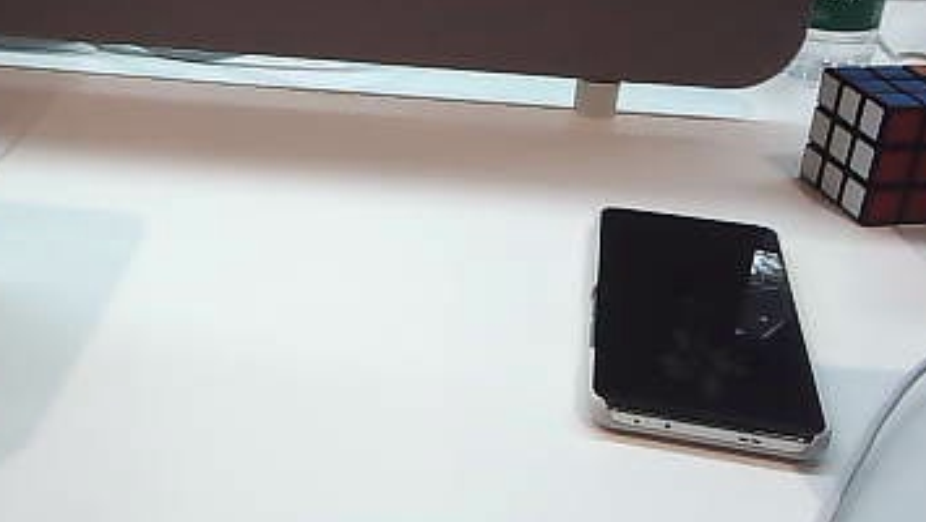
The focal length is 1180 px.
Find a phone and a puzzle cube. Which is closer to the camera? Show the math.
Phone: pixel (702, 327), depth ≈ 45.0 cm
Puzzle cube: pixel (896, 137), depth ≈ 53.5 cm
Depths: 45.0 < 53.5
Closer: phone
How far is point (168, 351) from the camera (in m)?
0.441
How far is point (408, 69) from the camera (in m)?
0.692
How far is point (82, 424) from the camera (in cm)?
40.0
